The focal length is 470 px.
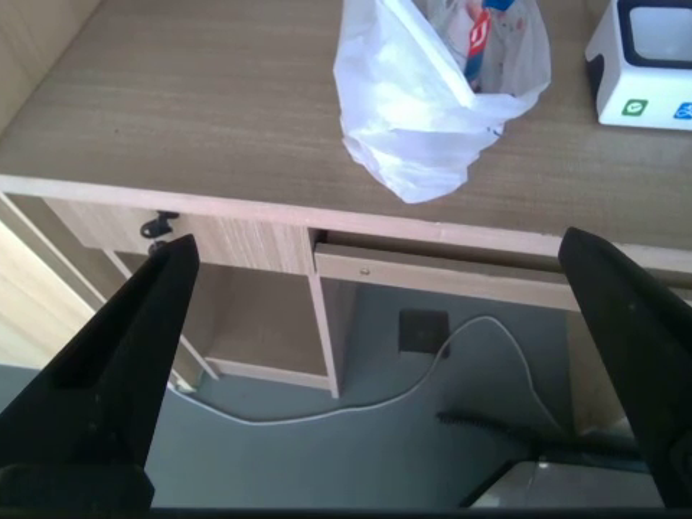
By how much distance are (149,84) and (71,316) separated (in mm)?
399

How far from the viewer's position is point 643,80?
41.6cm

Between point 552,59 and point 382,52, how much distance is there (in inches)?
11.06

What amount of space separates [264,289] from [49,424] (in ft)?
3.174

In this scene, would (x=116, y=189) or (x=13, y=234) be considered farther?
(x=13, y=234)

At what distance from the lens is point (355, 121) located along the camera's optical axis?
0.351 meters

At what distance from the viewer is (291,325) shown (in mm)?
986

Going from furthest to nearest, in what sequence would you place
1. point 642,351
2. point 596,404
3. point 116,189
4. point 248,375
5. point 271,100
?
point 248,375, point 596,404, point 271,100, point 116,189, point 642,351

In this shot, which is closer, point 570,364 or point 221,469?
point 221,469

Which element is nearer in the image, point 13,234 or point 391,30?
point 391,30

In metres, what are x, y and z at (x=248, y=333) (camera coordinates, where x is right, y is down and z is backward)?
(-0.205, 0.157, -0.975)

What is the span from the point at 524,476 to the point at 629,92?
0.777 meters

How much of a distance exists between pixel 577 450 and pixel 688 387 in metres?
1.043

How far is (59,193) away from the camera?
0.441 meters

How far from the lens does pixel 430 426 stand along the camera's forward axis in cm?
98.9

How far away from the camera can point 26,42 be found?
47.7cm

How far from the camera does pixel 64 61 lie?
20.55 inches

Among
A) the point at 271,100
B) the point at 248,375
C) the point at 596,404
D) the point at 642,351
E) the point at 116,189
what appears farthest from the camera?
the point at 248,375

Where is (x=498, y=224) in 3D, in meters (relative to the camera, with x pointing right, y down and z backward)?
(0.125, -0.029, -0.395)

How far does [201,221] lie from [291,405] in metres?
0.650

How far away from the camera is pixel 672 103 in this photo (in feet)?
1.404

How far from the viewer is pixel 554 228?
1.293ft

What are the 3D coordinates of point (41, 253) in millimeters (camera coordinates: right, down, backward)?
(-361, -7, -542)
